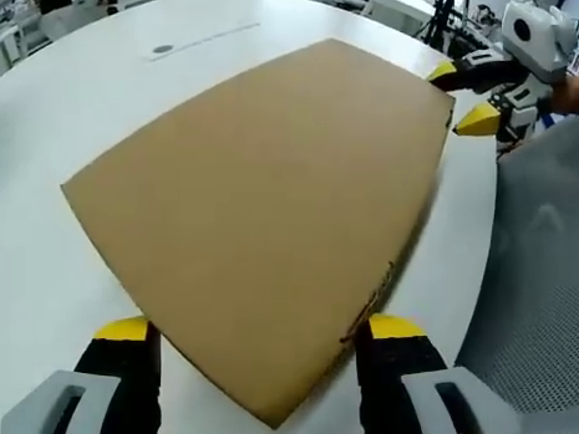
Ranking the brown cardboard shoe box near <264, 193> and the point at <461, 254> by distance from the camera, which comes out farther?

The point at <461, 254> sits farther back.

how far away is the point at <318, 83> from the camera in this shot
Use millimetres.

Around 171 millimetres.

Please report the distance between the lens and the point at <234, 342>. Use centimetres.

That's 8.2 centimetres.

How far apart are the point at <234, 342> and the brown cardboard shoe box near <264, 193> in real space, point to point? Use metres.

About 0.062 metres apart.

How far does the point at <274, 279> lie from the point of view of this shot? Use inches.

Maybe 3.7 inches.

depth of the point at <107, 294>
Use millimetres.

It's roughly 163 millimetres from the lens.

